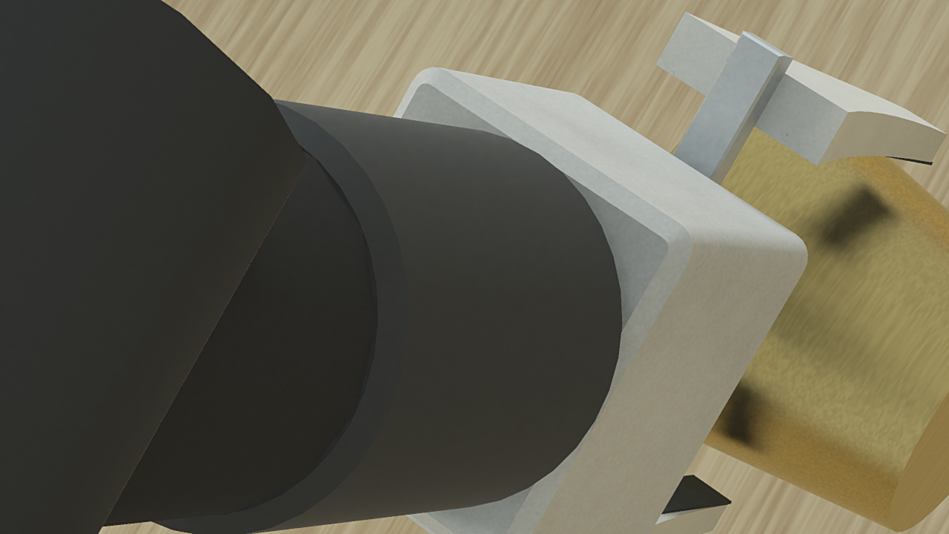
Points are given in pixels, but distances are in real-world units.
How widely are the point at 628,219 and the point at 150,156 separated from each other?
0.492 ft

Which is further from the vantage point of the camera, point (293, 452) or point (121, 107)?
point (293, 452)

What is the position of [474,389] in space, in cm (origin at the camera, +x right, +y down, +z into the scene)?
(0.0, 1.7, 39.0)

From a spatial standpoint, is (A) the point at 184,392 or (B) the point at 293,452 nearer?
(A) the point at 184,392

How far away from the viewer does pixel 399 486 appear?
0.391 metres

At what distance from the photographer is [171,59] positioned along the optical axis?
298 mm

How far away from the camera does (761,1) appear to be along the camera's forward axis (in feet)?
2.985

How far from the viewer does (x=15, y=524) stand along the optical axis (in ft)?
0.956

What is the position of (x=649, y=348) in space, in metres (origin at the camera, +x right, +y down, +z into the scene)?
(0.028, 0.013, 0.440)

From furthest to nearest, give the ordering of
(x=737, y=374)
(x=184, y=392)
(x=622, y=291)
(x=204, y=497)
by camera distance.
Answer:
(x=737, y=374), (x=622, y=291), (x=204, y=497), (x=184, y=392)

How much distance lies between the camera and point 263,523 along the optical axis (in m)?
0.376

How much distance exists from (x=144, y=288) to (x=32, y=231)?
0.052ft

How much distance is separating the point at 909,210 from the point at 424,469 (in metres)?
0.225

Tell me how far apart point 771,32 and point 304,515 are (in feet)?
1.819

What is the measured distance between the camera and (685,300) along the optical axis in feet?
1.449

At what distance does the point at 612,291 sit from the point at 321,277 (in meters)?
0.084

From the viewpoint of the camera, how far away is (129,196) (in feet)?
0.971

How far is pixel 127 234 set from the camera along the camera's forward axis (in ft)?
0.973

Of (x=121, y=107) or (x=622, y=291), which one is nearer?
(x=121, y=107)

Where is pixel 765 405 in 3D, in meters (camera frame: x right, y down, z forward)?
(0.061, 0.029, 0.585)

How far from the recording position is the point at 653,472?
1.561 ft

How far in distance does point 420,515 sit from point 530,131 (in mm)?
65

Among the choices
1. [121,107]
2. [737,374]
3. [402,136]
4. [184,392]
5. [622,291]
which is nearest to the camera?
[121,107]
